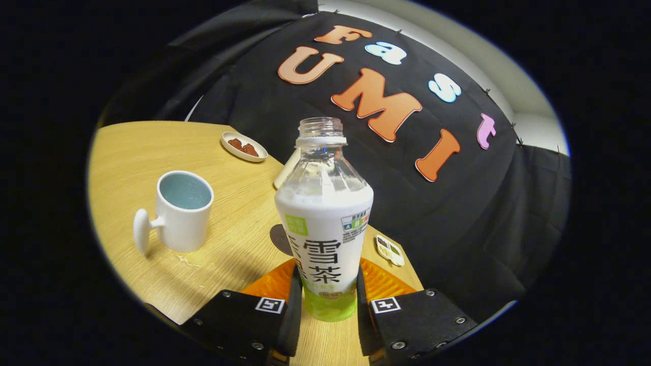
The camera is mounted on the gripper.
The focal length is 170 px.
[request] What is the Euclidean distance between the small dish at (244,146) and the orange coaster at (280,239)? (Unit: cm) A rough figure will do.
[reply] Close to 53 cm.
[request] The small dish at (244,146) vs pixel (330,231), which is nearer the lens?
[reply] Should be pixel (330,231).
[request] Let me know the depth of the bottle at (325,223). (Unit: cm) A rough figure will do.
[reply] Estimated at 8 cm.
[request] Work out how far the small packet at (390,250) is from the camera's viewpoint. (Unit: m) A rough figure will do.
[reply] The small packet at (390,250) sits about 0.58 m away.
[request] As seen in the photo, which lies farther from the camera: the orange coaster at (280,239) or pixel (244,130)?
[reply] Pixel (244,130) is deeper.
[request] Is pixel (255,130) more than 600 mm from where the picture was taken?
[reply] yes
